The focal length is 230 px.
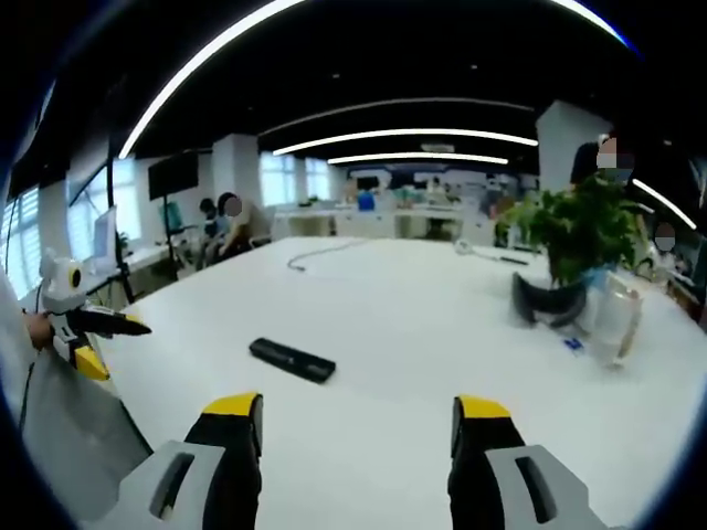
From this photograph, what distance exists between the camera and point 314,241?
3.954 feet

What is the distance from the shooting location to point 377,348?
35.6 centimetres

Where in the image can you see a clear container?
(616, 320)

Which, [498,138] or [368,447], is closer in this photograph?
[368,447]

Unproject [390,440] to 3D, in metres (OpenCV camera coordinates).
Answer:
(0.038, 0.164, 0.202)

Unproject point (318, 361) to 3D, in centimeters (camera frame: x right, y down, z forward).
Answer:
(-5.0, 11.0, 31.2)

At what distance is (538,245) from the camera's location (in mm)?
412

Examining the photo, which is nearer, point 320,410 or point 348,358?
point 320,410

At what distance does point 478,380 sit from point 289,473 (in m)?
0.258

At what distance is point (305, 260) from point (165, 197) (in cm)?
164.9

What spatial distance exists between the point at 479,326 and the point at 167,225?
2123 millimetres

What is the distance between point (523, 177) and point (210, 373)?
518.4 cm

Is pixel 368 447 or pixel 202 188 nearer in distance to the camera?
pixel 368 447

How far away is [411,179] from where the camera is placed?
4594mm

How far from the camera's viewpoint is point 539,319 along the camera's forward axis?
0.358 meters

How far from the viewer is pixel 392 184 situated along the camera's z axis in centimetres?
474.3

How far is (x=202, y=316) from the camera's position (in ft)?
1.534

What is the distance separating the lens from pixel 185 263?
6.199 feet
